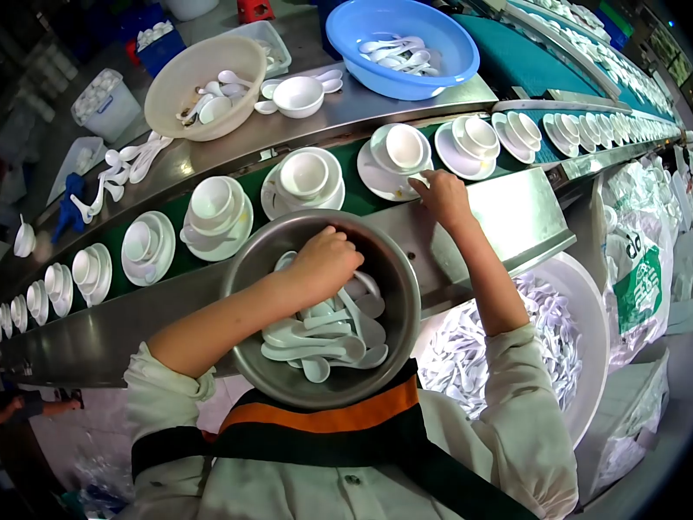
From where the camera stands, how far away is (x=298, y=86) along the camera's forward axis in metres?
0.451

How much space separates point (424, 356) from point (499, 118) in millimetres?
708

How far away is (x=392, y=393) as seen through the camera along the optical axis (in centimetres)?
26.5

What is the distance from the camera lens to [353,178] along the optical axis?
504mm

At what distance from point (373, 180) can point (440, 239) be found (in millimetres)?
162

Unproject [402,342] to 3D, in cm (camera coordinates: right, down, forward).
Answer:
(6.9, 10.1, 31.2)

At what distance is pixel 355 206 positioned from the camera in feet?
1.625

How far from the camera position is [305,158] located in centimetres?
43.4

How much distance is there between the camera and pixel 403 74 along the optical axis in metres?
0.412

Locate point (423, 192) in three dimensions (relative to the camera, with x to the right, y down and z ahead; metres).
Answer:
(0.125, -0.107, 0.405)

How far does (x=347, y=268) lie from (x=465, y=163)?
37.6cm

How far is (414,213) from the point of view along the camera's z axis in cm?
48.4

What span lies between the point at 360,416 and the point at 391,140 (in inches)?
16.30

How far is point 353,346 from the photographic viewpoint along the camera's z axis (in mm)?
342

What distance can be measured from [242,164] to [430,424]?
0.533 m

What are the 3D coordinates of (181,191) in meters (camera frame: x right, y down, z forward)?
(-0.352, -0.144, 0.478)

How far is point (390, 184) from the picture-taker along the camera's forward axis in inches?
18.65
